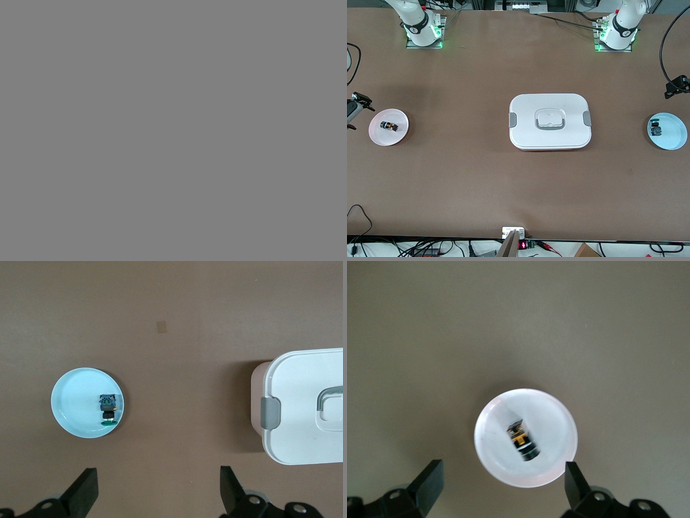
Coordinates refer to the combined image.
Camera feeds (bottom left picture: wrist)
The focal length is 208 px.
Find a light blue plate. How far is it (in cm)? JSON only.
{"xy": [67, 406], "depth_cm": 54.1}
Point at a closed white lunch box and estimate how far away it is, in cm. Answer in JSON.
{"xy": [305, 406], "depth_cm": 40.7}
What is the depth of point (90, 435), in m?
0.54
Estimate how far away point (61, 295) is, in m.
0.50
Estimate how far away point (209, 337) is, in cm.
53.2
